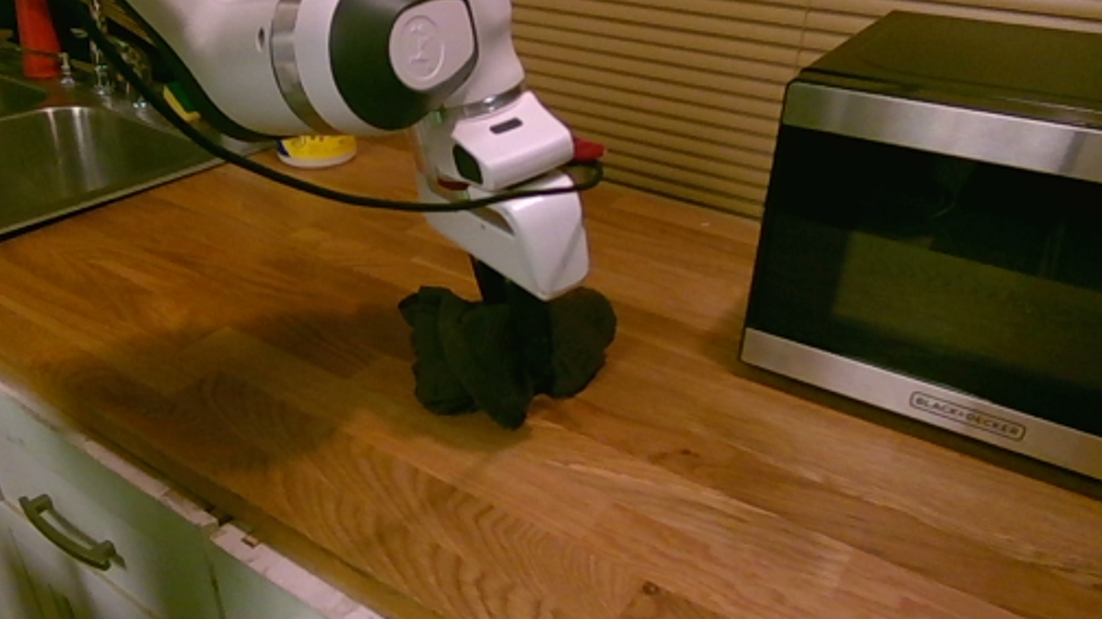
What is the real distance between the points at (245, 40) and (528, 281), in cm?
22.4
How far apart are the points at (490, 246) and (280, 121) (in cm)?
16.9
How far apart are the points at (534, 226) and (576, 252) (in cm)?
3.5
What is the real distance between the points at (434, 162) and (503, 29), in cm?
9.5
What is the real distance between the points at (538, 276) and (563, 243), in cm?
2.5
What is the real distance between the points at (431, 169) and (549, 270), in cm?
10.9
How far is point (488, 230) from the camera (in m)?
0.595
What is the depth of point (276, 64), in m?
0.476
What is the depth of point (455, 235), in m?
0.661
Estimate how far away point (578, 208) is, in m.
0.541
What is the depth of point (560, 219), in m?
0.537
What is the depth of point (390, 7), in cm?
45.0
